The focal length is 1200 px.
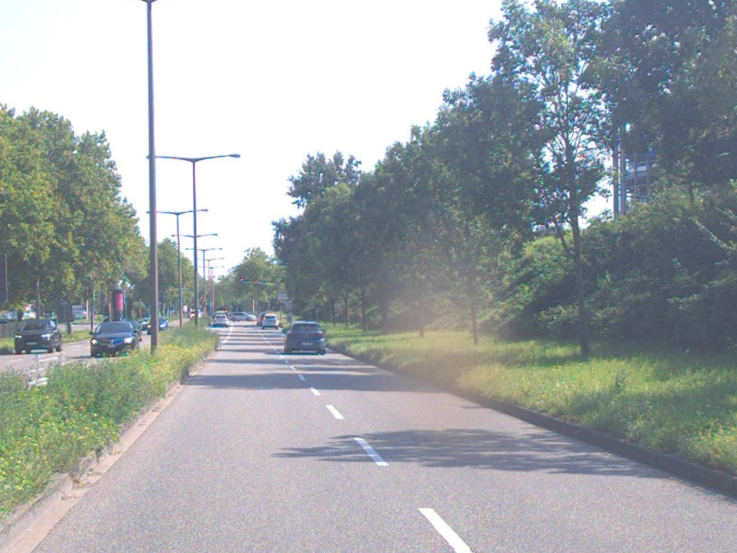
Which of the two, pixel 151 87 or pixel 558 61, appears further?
pixel 151 87

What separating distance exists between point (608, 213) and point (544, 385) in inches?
1147

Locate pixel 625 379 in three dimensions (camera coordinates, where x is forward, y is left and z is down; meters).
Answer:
(23.28, -4.94, 1.90)

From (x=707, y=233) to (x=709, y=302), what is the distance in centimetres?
703

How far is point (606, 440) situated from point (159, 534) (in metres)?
8.09

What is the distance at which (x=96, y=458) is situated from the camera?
39.3 feet

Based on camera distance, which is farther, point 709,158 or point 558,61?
point 709,158

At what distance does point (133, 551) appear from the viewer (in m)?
7.96

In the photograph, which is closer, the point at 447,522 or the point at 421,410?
the point at 447,522

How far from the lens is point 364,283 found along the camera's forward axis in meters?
73.8

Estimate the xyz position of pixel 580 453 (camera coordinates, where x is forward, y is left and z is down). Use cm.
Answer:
(1453, -255, 203)

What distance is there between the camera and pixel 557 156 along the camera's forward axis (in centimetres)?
3089

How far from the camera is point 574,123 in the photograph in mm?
32417

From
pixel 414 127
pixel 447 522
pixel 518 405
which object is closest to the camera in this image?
pixel 447 522

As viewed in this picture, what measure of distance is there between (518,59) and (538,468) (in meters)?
19.4

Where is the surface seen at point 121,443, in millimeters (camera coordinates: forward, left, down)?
(13719, 2862, 1843)

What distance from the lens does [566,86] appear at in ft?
98.0

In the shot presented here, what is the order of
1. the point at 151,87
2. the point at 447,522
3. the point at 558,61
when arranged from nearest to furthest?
the point at 447,522 < the point at 558,61 < the point at 151,87

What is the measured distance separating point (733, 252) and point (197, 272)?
43.5m

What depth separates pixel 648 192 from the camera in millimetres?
47686

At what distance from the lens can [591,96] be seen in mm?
30187

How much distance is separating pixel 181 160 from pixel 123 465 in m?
55.7

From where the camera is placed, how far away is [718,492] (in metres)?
11.2
